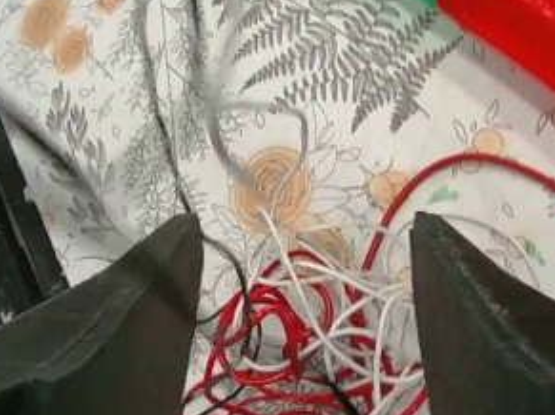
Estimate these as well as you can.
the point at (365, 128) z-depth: 31.7 cm
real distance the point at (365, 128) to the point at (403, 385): 10.6 cm
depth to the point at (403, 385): 28.0 cm
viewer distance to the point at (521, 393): 7.3 cm
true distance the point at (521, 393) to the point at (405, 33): 26.6 cm
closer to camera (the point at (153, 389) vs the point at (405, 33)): the point at (153, 389)
